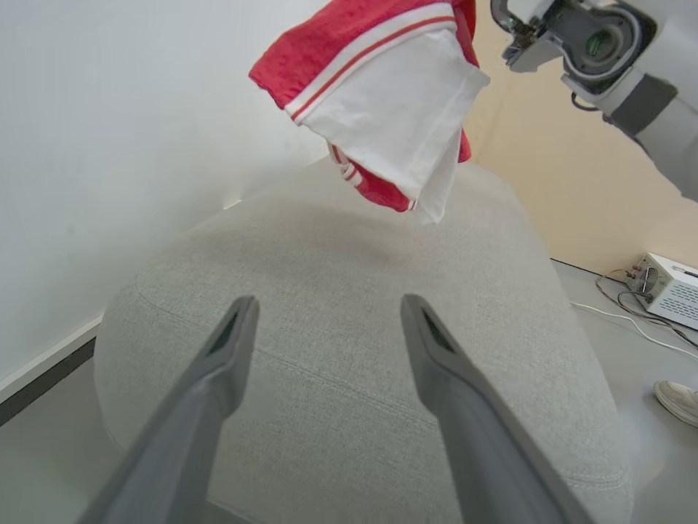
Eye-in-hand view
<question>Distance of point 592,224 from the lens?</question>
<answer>141.8 cm</answer>
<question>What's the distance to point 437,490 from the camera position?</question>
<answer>28.5 cm</answer>
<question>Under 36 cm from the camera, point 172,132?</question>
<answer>No</answer>
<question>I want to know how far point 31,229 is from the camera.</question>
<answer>43.5 cm</answer>
